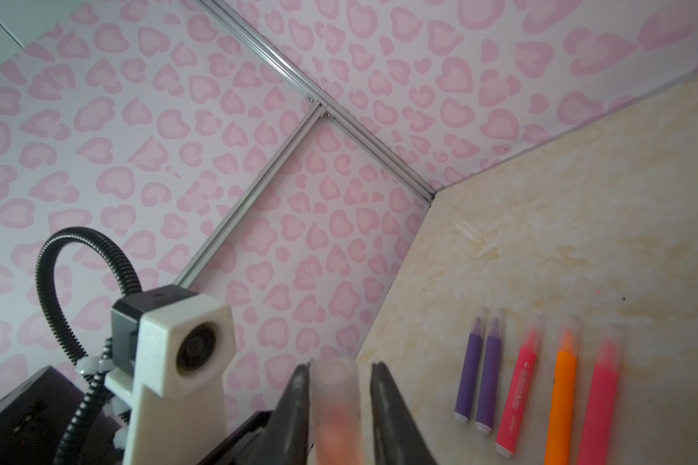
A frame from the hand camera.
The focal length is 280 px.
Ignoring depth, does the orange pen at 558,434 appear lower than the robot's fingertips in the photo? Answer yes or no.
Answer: Yes.
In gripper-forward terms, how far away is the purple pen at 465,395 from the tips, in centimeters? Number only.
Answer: 14.6
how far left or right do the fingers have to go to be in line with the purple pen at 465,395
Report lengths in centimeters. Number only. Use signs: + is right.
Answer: 15.2
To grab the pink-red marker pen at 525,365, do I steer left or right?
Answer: right
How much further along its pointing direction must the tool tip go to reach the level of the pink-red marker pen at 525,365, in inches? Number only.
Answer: 5.3
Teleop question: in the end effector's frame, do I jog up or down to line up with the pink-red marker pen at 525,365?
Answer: down
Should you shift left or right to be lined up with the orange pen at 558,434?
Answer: right
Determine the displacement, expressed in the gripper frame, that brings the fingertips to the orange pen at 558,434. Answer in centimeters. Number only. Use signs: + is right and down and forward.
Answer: (18.8, 17.2, 7.3)
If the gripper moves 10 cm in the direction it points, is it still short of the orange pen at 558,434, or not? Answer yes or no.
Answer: No.
